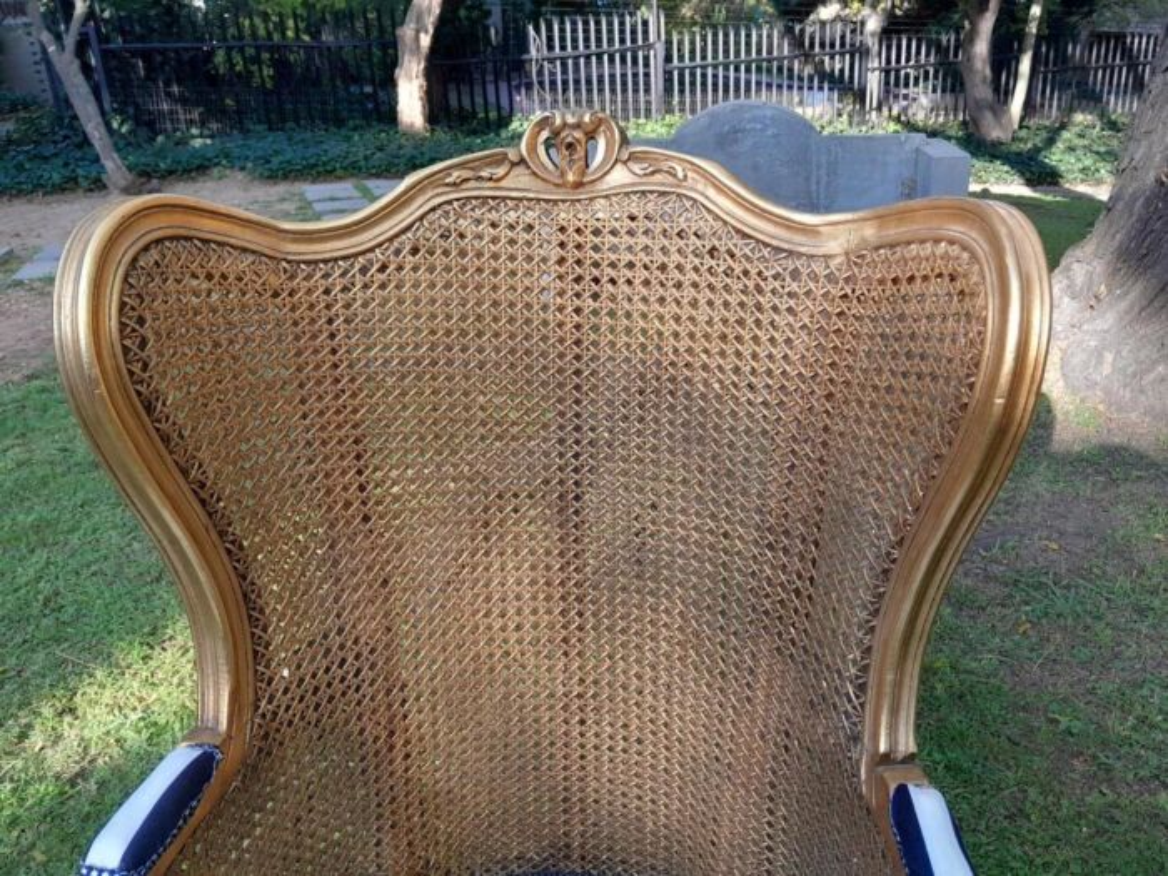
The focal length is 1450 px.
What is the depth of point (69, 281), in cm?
103.9
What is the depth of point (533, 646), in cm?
140.9
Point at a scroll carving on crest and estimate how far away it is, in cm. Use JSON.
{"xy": [569, 154], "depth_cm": 125.9}
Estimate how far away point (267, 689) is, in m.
1.22
